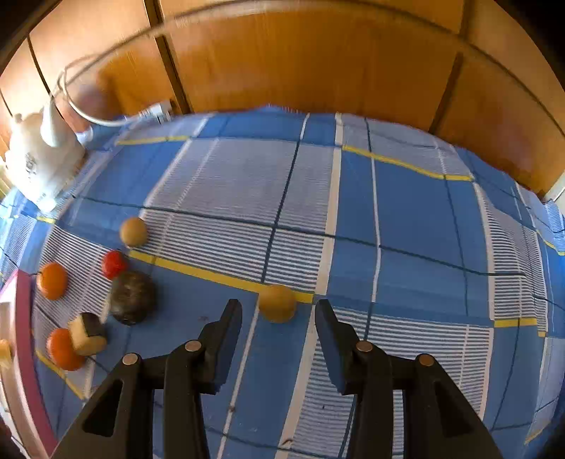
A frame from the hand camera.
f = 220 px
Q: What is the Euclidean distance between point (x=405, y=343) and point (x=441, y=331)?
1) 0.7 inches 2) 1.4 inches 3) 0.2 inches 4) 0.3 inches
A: 2)
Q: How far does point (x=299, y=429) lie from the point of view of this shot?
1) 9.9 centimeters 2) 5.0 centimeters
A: 1)
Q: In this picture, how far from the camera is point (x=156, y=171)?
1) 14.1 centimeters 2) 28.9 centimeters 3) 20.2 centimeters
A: 3)
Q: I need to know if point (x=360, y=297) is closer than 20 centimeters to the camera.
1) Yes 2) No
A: 1)
